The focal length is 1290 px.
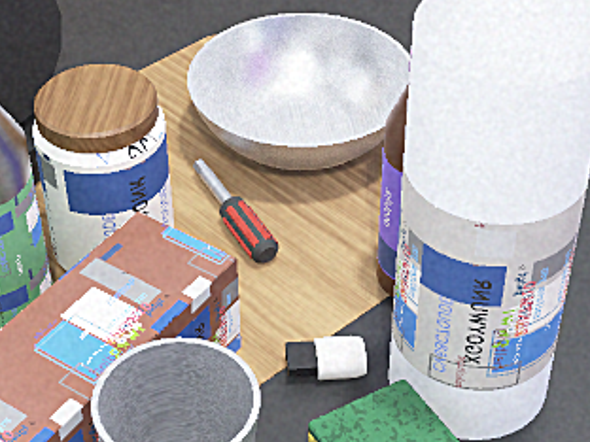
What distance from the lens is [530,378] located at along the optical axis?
671mm

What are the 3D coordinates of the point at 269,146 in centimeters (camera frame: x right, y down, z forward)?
(-1.6, -4.6, 80.4)

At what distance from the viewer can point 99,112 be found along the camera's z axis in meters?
0.717

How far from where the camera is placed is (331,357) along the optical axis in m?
0.716

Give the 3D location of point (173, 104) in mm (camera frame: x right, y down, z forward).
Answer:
(-87, -83, 917)

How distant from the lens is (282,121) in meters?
0.895

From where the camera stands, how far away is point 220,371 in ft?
2.031

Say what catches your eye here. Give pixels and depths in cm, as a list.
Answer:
- bottle (498,153): 56.2 cm
- box (29,403): 61.7 cm

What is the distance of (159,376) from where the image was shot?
0.626 meters

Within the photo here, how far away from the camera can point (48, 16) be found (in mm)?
815

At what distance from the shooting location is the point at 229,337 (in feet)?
2.371
